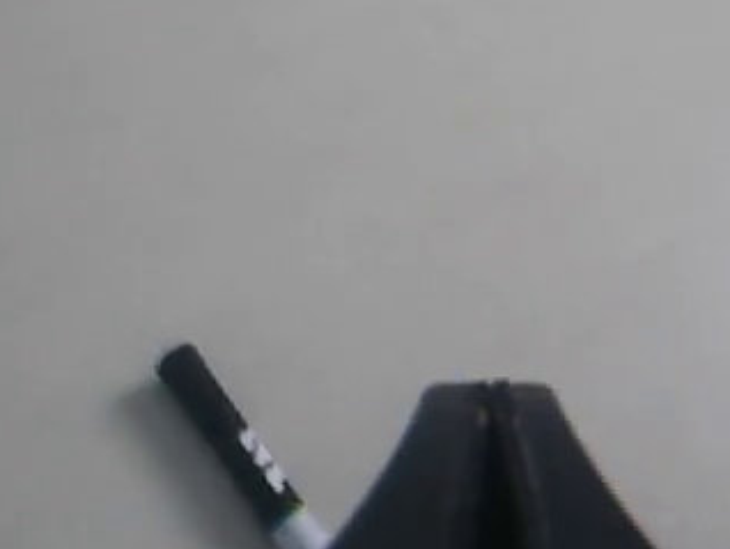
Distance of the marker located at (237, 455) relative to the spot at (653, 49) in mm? 302 mm
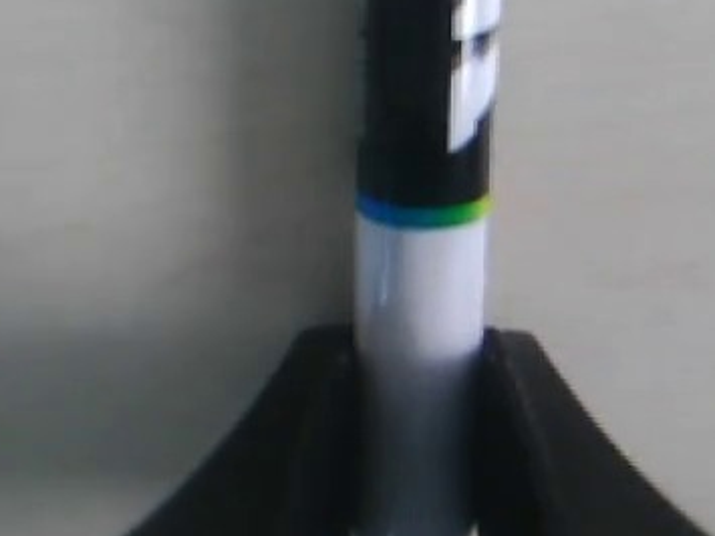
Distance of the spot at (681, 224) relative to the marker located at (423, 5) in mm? 47 mm
